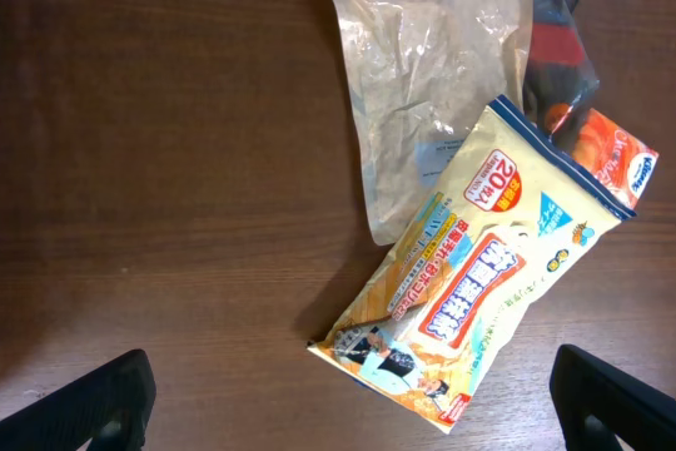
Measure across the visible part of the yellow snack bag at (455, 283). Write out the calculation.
True size ≈ 21.2 cm
Opposite edges: (369, 385), (565, 155)
Apparent size = √((565 − 369)² + (385 − 155)²) = 302 px
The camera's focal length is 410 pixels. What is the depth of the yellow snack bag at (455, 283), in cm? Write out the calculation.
Distance = focal length × true size ÷ apparent size = 410 × 21.2 ÷ 302 = 28.8 cm
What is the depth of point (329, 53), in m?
0.299
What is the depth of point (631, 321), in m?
0.360
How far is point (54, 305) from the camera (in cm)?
27.9
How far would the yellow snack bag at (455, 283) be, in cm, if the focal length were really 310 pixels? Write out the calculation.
Distance = focal length × true size ÷ apparent size = 310 × 21.2 ÷ 302 = 21.8 cm
